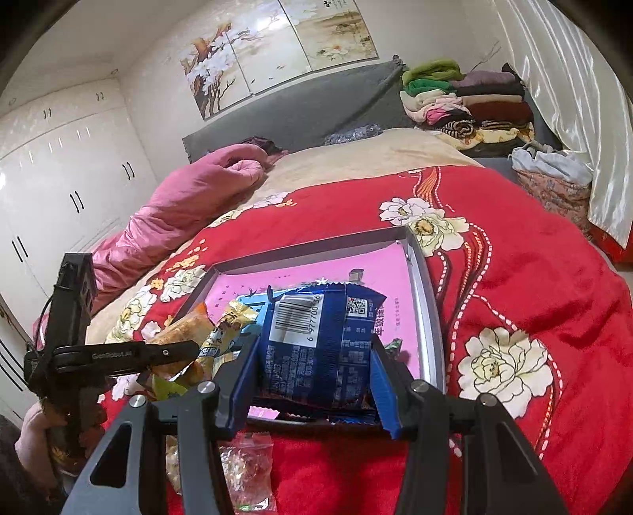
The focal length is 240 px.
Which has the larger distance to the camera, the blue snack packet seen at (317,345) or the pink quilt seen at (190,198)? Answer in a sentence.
Measured from the camera, the farther of the blue snack packet seen at (317,345) and the pink quilt seen at (190,198) is the pink quilt.
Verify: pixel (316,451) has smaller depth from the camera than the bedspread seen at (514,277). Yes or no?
Yes.
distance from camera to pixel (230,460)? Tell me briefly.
Pixel (230,460) has a depth from the camera of 129 millimeters.
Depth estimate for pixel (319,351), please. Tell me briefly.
Pixel (319,351) is at a depth of 105 millimeters.
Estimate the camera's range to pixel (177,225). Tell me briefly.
The camera's distance to pixel (177,225) comes out to 728 millimeters.
